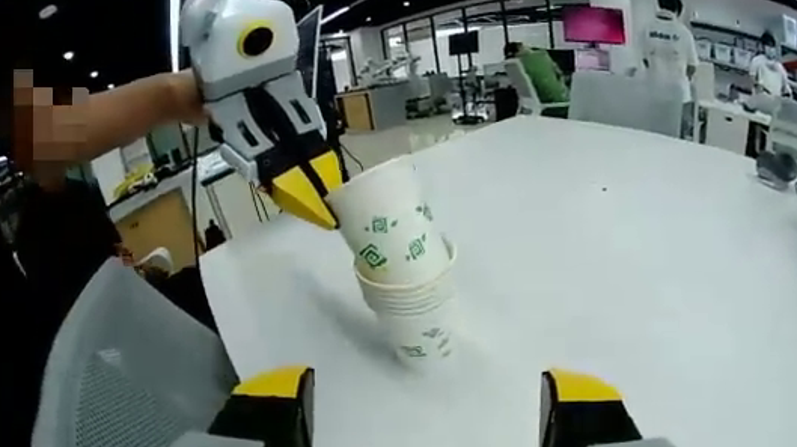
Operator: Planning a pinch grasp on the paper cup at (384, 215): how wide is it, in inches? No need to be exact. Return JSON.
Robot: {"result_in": 2}
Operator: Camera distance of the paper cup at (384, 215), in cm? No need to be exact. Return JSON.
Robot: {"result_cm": 19}
